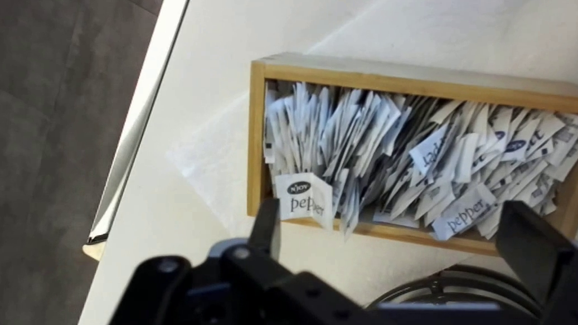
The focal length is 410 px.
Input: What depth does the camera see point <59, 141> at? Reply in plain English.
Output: The camera's distance to point <59, 141> comes out to 4.3 ft.
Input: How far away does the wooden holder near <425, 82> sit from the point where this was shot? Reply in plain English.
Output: The wooden holder near <425, 82> has a depth from the camera of 0.6 ft.
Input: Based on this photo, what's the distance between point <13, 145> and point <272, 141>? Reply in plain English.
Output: Point <13, 145> and point <272, 141> sit about 4.7 ft from each other.
